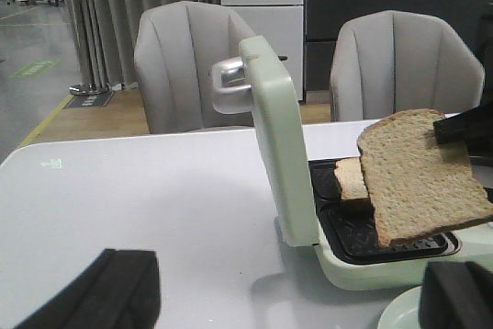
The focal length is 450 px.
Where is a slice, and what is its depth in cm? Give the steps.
Location: (423, 188)
Edge pixels: (367, 187), (468, 160)
Size in the image = sqrt((468 - 367)^2 + (187 - 160)^2) = 105 px
True size ≈ 9.5 cm
Depth = focal length * true size / size in the image = 450 * 9.5 / 105 = 40.7 cm
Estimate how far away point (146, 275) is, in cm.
9.6
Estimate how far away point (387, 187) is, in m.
0.42
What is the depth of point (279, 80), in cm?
36.5
